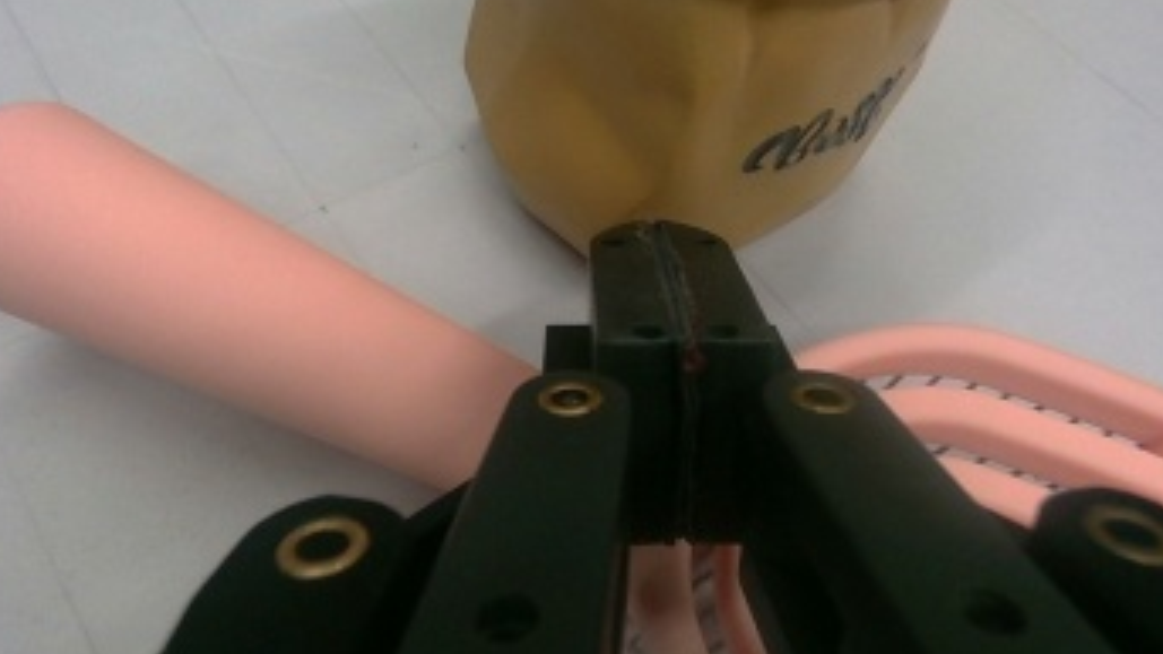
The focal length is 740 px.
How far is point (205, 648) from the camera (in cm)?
5.1
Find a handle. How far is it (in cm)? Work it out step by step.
Location: (215, 316)
Endpoints: (181, 381), (249, 211)
Size in the image = √((249 - 181)² + (381 - 211)²) = 183 px
Actual size ≈ 2.5 cm
Distance = focal length × actual size / size in the image = 740 × 2.5 / 183 = 10.1 cm
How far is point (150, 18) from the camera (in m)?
0.158
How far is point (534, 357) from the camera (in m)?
0.130
